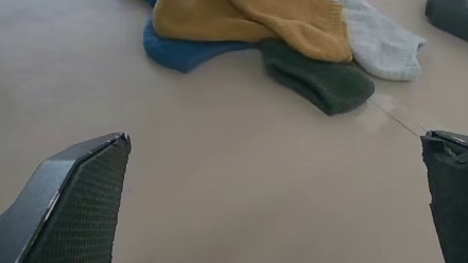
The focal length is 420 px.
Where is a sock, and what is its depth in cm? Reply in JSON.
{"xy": [336, 86], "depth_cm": 31.9}
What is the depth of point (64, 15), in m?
0.35
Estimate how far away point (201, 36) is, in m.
0.33
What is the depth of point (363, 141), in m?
0.30
